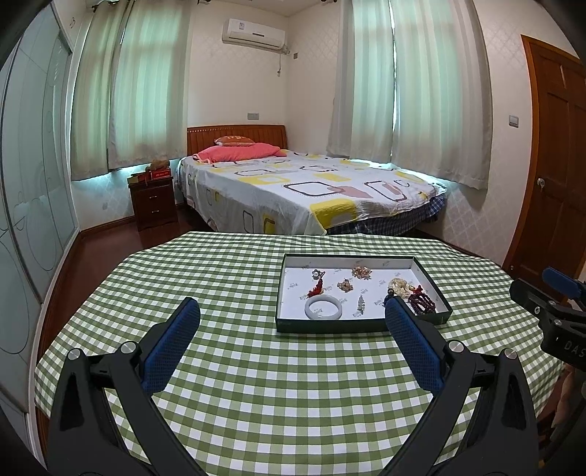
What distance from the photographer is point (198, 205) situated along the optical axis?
1.72 m

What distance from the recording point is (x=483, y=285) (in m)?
0.44

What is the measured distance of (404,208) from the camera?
3.693ft

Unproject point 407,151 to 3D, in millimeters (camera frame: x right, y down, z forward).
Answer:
(966, -724, 1643)

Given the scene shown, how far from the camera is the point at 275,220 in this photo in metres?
0.88

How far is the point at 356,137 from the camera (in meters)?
1.98

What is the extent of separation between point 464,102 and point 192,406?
6.787 feet

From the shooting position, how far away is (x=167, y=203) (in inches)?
77.05

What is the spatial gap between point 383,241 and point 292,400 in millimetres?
590

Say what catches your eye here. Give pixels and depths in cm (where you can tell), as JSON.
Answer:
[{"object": "jewelry tray", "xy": [379, 279], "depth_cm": 48.5}, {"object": "red tassel charm", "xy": [317, 288], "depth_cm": 44.1}, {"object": "checked worktop", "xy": [238, 286], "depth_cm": 46.2}, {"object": "white bangle", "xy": [323, 311]}]

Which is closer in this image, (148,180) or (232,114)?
(148,180)

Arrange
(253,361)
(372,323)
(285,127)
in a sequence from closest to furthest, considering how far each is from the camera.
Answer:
1. (253,361)
2. (372,323)
3. (285,127)

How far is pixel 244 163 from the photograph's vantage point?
1819 millimetres

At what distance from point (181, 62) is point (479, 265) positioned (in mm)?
2846

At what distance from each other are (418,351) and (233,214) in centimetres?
117.3

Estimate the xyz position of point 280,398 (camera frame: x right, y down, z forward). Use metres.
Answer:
(-0.017, 0.212, 0.240)

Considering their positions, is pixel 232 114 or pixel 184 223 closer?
pixel 184 223

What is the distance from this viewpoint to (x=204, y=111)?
7.194ft
